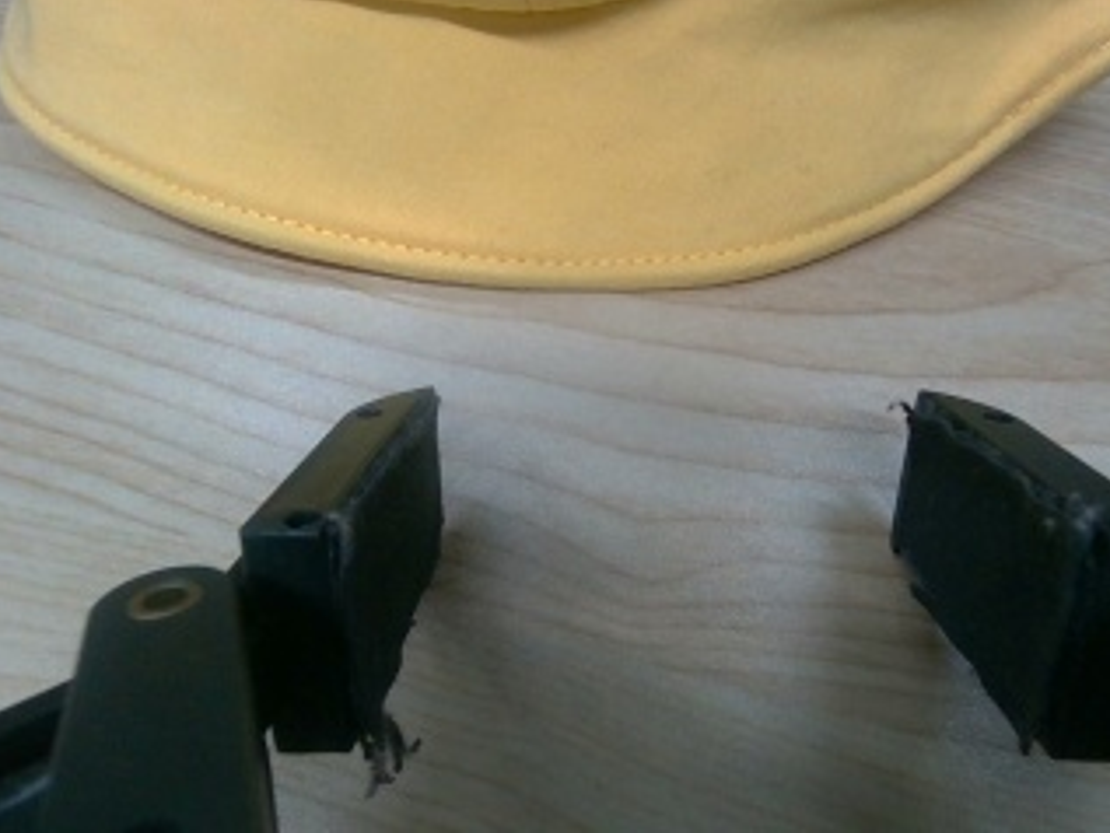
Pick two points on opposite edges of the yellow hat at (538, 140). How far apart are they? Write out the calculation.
Physical span ≈ 17.1 cm
Endpoints: (47, 140), (1010, 140)
Apparent span = 1010 - 47 = 963 px
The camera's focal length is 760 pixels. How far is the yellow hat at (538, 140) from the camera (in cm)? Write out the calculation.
Depth = focal length * physical span / apparent span = 760 * 17.1 / 963 = 13.5 cm
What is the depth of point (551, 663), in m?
0.10
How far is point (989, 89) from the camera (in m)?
0.13
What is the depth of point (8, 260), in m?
0.13
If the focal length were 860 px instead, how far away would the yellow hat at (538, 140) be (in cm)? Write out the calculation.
Depth = focal length * physical span / apparent span = 860 * 17.1 / 963 = 15.3 cm
